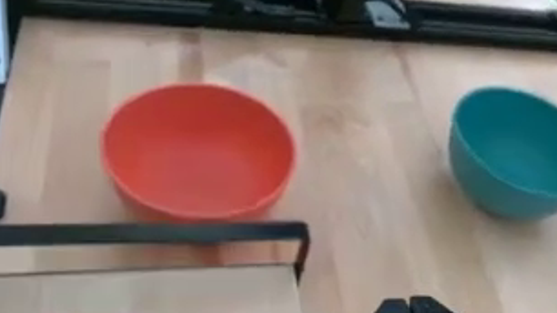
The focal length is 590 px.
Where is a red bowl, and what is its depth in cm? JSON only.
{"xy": [195, 142], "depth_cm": 51.4}
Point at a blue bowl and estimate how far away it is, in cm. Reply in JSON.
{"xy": [523, 153], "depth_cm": 61.1}
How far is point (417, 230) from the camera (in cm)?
54.5
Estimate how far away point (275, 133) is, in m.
0.496
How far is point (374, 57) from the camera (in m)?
0.710
